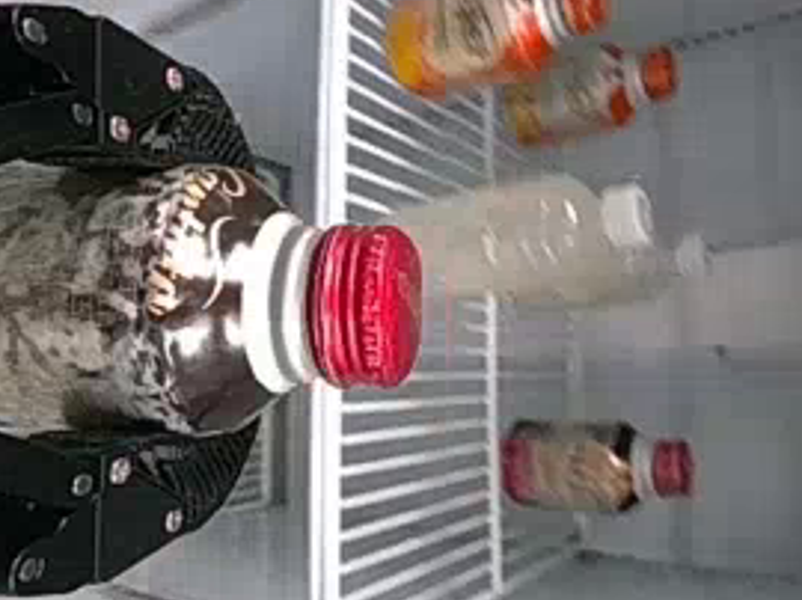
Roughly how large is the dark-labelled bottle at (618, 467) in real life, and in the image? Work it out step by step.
Physical span: about 13.2 cm
Edge pixels: (503, 467), (693, 467)
Span in pixels = 693 - 503 = 190 px
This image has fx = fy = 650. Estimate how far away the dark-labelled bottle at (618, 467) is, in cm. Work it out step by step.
Depth = focal length * physical span / span in pixels = 650 * 13.2 / 190 = 45.2 cm
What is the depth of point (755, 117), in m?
0.571
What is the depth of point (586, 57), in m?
0.485
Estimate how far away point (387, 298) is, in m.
0.147
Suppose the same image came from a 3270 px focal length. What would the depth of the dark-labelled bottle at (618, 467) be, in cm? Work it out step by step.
Depth = focal length * physical span / span in pixels = 3270 * 13.2 / 190 = 227.2 cm
